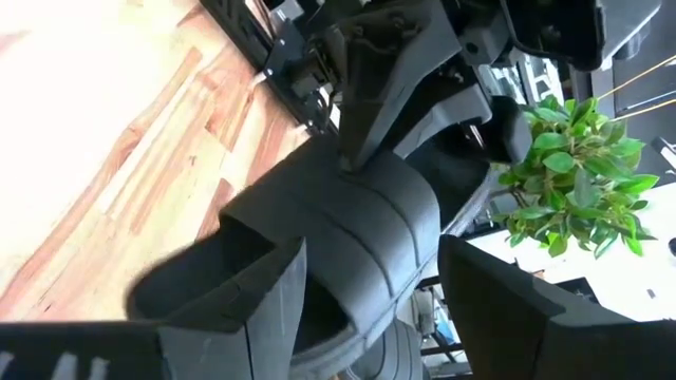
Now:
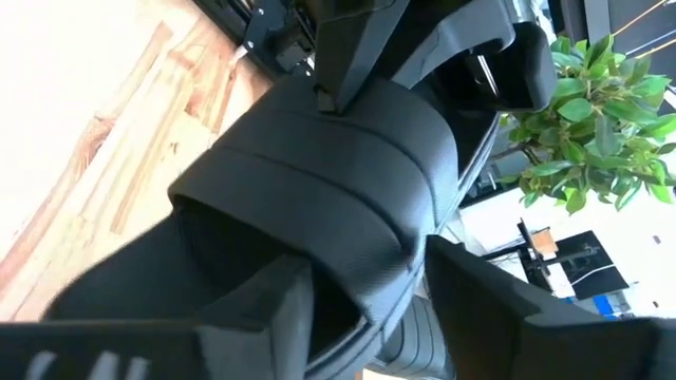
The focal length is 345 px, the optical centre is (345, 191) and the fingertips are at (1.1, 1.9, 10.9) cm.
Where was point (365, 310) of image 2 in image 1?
[352, 319]
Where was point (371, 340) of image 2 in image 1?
[354, 344]
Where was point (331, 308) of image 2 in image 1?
[324, 313]
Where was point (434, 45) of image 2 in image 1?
[429, 122]
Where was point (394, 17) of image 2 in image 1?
[400, 104]
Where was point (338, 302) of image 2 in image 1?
[331, 309]
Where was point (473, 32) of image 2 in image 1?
[459, 112]
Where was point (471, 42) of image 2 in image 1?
[458, 118]
